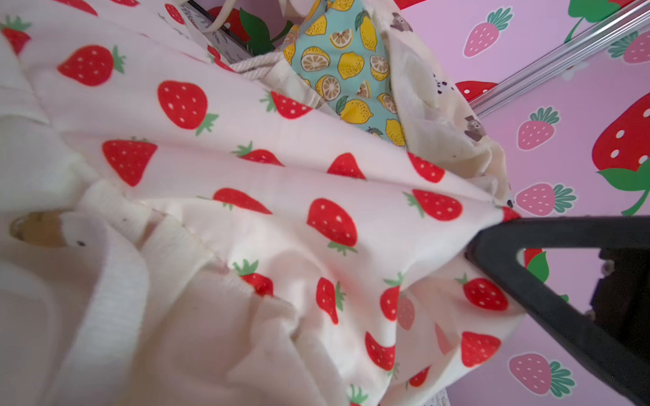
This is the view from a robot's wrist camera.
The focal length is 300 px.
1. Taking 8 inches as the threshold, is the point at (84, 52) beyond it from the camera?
No.
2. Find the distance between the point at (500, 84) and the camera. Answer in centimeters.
About 67.3 centimeters.
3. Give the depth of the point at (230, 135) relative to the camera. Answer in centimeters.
About 11.0 centimeters.
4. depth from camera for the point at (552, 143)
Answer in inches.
About 24.0 inches.
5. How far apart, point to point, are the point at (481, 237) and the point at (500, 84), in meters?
About 0.704 meters.
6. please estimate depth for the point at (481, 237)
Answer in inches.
About 4.3 inches.
